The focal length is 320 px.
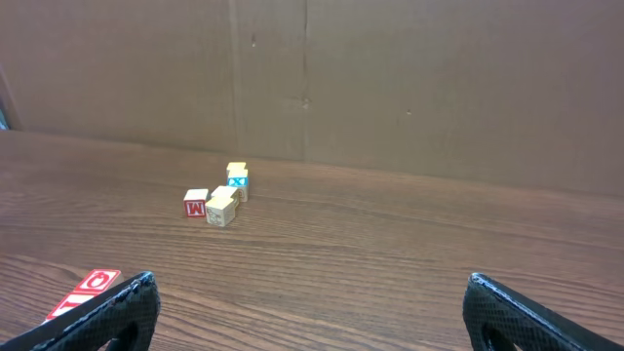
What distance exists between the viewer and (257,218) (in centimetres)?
46.2

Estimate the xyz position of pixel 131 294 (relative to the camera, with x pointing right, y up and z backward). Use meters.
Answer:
(-0.046, -0.031, -0.081)

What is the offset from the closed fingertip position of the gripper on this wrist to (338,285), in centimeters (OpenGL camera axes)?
(3.3, -8.7, -25.1)

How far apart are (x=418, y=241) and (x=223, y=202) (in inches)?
10.68

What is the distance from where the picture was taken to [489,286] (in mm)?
82

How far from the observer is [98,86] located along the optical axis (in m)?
0.717

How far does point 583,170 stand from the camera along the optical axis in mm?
539

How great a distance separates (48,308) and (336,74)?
0.512m

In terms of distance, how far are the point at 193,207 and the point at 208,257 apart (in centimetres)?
10.0

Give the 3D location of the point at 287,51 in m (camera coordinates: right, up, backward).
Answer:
(-0.040, 0.225, -0.577)

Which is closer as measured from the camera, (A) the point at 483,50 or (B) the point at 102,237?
(B) the point at 102,237

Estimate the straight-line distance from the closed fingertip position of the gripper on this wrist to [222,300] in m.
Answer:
0.263

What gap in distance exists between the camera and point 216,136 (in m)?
0.687

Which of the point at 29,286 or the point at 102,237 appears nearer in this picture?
the point at 29,286

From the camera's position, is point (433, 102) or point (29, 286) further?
point (433, 102)

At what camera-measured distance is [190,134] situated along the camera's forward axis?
702mm

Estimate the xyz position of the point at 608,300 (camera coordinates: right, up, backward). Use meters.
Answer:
(0.316, -0.134, -0.332)

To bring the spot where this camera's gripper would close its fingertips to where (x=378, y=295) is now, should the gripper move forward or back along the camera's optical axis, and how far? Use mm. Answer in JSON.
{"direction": "forward", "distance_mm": 239}

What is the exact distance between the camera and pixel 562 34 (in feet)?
1.538

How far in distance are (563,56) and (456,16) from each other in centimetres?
17.1

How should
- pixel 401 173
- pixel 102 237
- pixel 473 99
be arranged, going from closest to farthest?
pixel 102 237 → pixel 473 99 → pixel 401 173

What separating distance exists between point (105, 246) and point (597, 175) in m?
0.770

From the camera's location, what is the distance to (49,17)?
67.6cm

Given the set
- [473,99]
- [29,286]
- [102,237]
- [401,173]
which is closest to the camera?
[29,286]

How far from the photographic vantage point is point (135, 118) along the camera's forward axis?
2.382 feet

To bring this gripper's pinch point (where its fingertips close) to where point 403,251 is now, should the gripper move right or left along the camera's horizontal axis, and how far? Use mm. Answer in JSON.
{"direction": "right", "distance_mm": 119}

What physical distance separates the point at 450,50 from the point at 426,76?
0.053 meters
